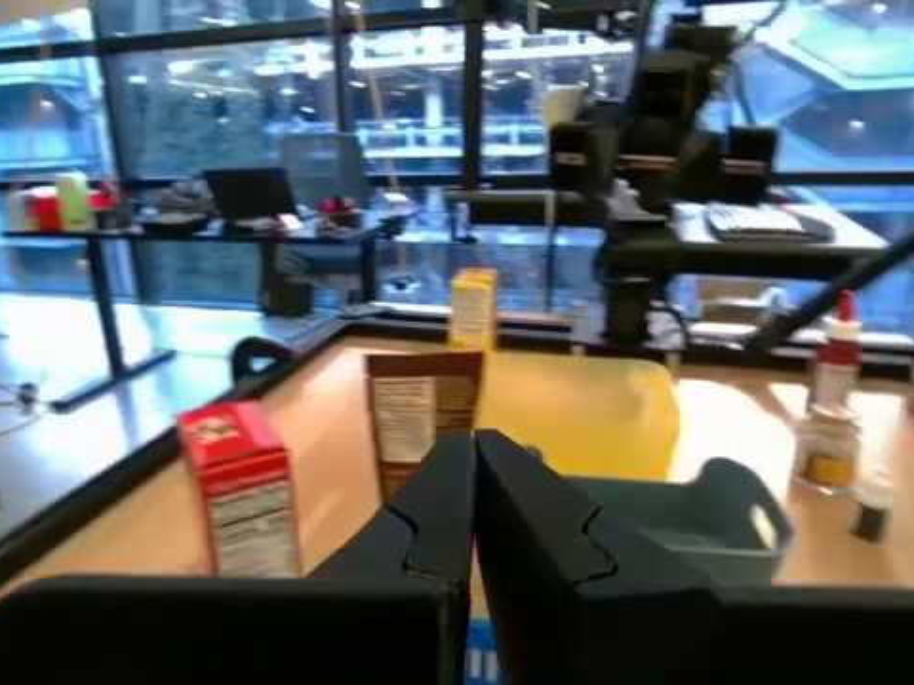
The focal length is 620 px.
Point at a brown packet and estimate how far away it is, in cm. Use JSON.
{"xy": [425, 387], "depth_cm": 40.5}
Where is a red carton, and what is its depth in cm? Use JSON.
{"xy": [235, 450], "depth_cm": 28.4}
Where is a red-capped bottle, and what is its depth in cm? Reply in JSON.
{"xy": [838, 354], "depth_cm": 54.0}
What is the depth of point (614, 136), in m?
0.525
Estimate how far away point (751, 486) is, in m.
0.368
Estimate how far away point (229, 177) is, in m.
2.233
